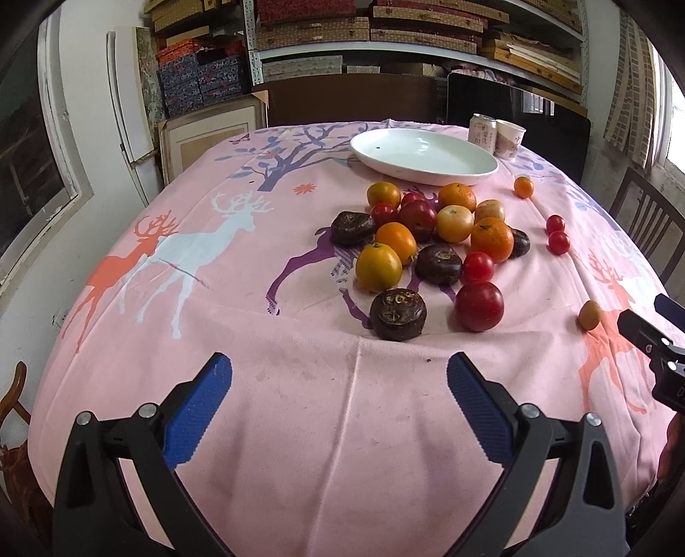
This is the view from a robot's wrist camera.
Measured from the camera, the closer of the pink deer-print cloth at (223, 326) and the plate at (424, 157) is the pink deer-print cloth.
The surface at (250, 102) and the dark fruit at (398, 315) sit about 129.9 centimetres from each other.
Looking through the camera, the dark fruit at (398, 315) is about 17.3 centimetres away.
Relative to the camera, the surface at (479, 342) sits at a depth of 17.1 centimetres.
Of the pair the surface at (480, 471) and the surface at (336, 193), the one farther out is the surface at (336, 193).
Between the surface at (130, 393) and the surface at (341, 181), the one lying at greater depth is the surface at (341, 181).
